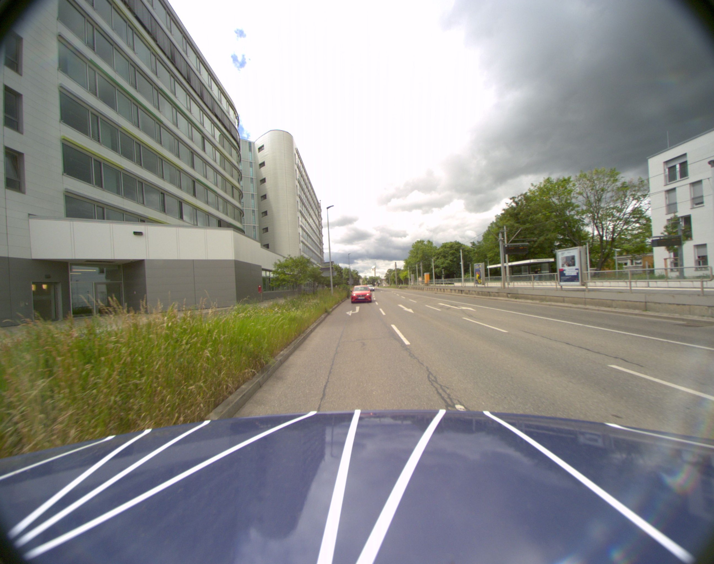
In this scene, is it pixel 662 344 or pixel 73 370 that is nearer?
pixel 73 370

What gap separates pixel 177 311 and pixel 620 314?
2381 cm

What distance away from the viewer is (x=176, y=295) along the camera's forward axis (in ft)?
56.0

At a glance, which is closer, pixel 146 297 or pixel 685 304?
pixel 685 304

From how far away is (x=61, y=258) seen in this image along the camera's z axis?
47.1ft

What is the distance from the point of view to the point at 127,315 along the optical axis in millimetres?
17716

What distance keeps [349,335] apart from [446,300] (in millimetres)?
16786

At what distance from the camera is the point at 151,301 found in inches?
644

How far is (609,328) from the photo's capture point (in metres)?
8.35

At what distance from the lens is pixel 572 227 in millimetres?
45577

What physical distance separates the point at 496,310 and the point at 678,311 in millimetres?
6573

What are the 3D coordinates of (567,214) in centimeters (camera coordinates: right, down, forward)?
(3281, -1103, 3926)

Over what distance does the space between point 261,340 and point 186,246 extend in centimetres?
1660

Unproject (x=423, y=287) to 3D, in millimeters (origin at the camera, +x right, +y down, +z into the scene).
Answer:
(10621, 372, 41139)

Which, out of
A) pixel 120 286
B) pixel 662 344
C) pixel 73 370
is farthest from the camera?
pixel 120 286

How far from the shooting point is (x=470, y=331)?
8.77 meters

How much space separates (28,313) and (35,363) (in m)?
18.8

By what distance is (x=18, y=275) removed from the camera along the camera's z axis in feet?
43.2

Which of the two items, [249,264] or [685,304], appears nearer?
[685,304]

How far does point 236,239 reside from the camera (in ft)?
64.2

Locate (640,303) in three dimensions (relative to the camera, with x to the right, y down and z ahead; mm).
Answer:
(10417, 708, 9270)

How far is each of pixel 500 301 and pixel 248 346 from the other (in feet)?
61.1

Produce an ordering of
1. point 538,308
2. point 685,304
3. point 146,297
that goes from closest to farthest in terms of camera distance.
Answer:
point 685,304, point 538,308, point 146,297
